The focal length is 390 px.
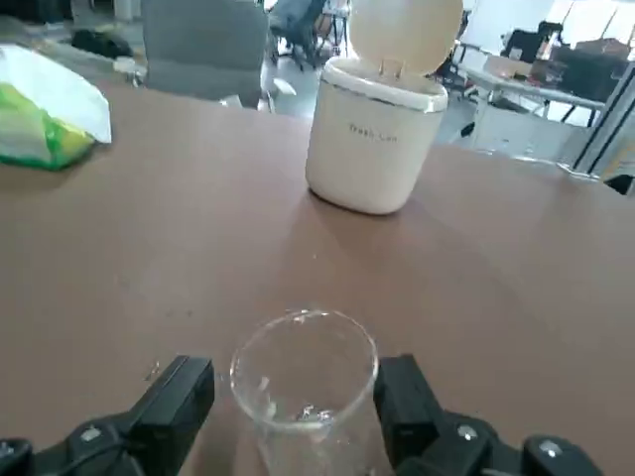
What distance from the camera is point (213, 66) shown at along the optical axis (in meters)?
1.452

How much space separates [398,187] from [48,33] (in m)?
5.001

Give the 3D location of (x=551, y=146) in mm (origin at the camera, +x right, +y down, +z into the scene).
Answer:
(1471, -613, 2430)

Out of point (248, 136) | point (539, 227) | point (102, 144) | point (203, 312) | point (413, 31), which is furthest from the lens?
point (248, 136)

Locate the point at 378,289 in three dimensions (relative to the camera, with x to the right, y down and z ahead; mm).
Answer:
(49, 40, 324)

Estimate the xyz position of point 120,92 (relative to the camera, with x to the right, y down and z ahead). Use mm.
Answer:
(-313, -234, 596)

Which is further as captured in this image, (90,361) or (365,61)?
(365,61)

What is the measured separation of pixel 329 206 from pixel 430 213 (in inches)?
5.07

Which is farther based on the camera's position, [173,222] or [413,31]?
[413,31]

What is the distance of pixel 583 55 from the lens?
7.506 feet

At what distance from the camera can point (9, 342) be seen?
21.3 centimetres

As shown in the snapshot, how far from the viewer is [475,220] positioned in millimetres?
477

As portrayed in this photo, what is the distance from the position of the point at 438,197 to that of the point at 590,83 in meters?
2.559

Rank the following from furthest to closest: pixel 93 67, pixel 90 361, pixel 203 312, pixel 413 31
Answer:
pixel 93 67
pixel 413 31
pixel 203 312
pixel 90 361

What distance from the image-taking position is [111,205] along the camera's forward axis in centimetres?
34.2

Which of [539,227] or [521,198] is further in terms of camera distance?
[521,198]

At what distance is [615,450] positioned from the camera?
0.779ft

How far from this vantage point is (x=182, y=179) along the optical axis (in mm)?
408

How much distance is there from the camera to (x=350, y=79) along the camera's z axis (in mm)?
352

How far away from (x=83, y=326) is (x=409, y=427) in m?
0.213

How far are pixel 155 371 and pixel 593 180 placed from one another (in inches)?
33.56

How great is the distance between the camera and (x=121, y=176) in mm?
388

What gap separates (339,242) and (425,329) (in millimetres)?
119
